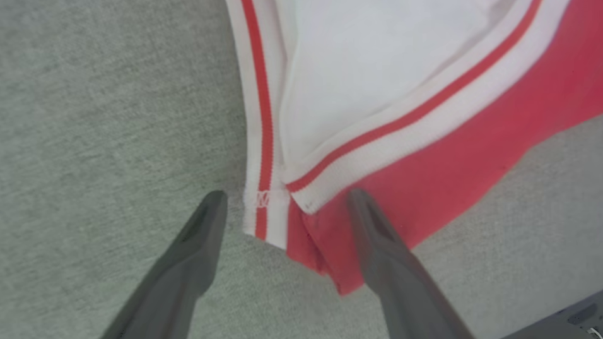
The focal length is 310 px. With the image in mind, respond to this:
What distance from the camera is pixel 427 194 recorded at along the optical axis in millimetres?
119

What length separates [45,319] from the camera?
0.11m

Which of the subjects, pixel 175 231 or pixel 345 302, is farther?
pixel 345 302

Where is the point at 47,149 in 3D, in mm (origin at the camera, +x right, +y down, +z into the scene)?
(-84, -7, 100)

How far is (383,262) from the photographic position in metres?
0.08

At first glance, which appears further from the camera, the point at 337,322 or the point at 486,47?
the point at 337,322

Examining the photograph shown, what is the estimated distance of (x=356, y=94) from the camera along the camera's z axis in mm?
108

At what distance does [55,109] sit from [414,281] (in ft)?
0.39

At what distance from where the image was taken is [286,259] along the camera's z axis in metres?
0.12

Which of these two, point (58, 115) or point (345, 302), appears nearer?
point (58, 115)

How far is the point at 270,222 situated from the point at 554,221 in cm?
13.7

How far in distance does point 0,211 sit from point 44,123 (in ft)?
0.12

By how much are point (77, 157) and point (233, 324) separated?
0.09 meters

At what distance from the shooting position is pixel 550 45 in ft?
0.37

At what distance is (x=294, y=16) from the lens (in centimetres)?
9.9

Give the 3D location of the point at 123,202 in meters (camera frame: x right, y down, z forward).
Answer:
(-0.062, 0.011, 0.107)

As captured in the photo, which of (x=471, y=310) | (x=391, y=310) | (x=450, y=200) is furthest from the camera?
(x=471, y=310)

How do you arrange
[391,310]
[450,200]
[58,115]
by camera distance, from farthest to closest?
1. [450,200]
2. [58,115]
3. [391,310]

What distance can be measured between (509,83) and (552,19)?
0.03m

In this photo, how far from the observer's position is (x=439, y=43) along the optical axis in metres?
0.11

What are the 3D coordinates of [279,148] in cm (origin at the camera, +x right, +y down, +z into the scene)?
(-0.7, -0.7, 10.8)

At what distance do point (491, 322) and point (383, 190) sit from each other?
11.2 centimetres

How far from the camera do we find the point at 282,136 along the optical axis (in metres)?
0.11
